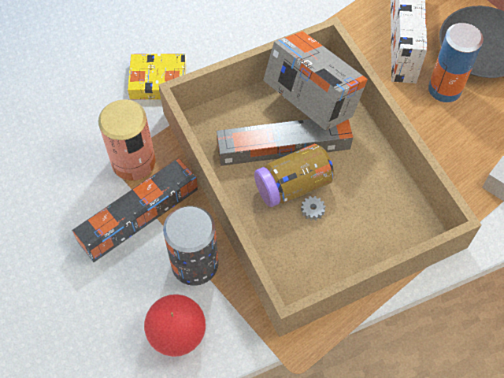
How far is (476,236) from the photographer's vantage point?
109.6cm

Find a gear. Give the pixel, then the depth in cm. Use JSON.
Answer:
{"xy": [310, 212], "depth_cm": 109.6}

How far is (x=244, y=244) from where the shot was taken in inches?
39.59

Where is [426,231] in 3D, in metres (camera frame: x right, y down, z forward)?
(0.250, 0.060, 1.095)

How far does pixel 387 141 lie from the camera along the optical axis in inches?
45.93

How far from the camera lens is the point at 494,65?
1235 millimetres

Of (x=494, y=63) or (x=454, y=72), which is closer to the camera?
(x=454, y=72)

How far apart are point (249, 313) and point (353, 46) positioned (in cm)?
43.3

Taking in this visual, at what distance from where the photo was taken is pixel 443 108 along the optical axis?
1.200m

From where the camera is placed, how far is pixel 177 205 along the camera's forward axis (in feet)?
3.666

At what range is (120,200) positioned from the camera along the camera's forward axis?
42.40 inches

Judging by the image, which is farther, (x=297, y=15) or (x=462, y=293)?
(x=462, y=293)

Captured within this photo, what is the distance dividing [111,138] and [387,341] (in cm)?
106.7

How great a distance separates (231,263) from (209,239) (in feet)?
0.407

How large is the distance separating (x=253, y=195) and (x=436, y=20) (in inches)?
17.92

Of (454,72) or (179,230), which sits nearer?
(179,230)

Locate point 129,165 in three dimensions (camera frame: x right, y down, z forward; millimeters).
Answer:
(-175, -33, 1093)

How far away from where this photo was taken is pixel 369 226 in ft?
3.604
